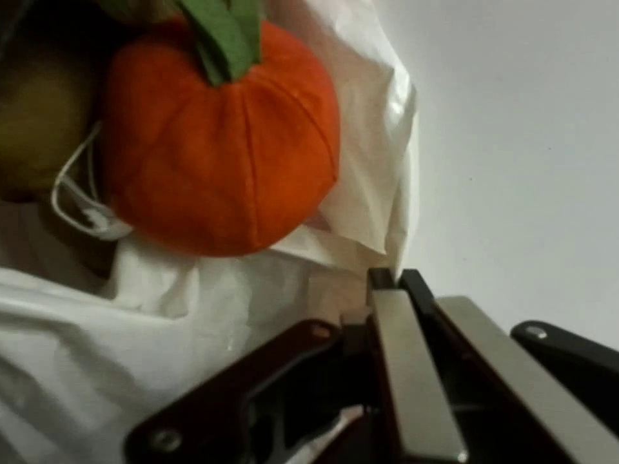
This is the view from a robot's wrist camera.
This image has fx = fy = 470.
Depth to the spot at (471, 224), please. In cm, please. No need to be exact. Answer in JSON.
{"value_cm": 19}
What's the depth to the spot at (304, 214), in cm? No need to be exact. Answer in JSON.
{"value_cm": 15}
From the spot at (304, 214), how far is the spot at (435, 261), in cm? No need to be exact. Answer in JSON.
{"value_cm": 8}
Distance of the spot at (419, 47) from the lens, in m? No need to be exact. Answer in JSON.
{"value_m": 0.18}
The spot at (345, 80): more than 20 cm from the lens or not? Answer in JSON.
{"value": false}
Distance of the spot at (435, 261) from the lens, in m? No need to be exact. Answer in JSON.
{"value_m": 0.20}
